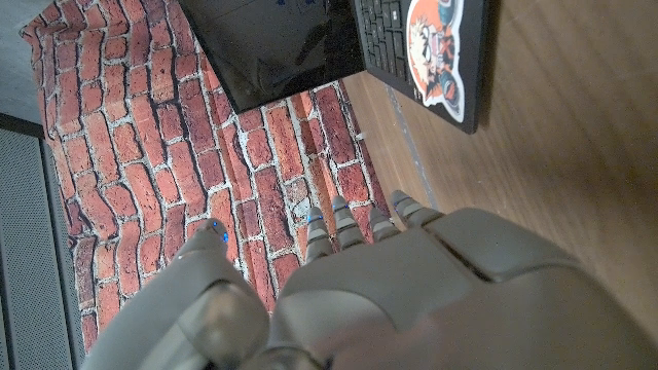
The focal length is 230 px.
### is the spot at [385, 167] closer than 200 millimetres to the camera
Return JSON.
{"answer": false}

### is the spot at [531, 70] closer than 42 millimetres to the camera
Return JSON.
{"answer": false}

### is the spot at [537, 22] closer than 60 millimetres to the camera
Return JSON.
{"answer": false}

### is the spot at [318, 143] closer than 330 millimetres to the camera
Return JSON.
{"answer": false}

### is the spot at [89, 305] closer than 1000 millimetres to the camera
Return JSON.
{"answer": true}

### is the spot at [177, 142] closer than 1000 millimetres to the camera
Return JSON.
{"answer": true}

